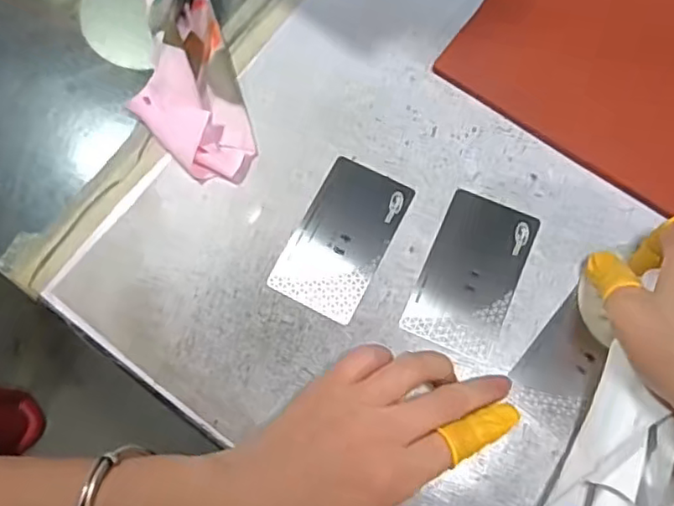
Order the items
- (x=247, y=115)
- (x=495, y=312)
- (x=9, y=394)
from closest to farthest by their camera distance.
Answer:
(x=495, y=312) → (x=247, y=115) → (x=9, y=394)

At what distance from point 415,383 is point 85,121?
0.833ft

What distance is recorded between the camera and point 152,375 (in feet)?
1.09

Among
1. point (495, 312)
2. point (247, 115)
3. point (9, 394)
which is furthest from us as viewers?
point (9, 394)

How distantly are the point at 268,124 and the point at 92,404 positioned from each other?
0.97 m

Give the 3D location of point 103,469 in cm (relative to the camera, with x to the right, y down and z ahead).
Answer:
(-10.5, 9.8, 27.9)

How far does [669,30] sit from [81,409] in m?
1.13

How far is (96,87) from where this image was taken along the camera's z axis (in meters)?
0.39

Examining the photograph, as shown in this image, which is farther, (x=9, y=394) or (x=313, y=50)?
(x=9, y=394)

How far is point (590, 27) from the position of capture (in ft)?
1.24

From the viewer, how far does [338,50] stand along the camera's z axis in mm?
385

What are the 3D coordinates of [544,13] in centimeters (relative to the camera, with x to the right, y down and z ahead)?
(12.7, -14.7, 38.0)

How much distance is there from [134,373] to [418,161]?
0.653ft

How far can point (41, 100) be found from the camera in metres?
0.39

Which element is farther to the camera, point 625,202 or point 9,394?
point 9,394

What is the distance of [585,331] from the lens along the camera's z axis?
0.33 meters

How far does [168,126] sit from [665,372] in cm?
29.1

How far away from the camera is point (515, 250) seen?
34.3cm

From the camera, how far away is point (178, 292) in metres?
0.34

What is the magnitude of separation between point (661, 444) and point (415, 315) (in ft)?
0.42

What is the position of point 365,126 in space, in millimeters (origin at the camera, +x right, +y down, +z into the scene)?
(17, -75, 369)

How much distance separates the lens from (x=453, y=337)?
13.05 inches
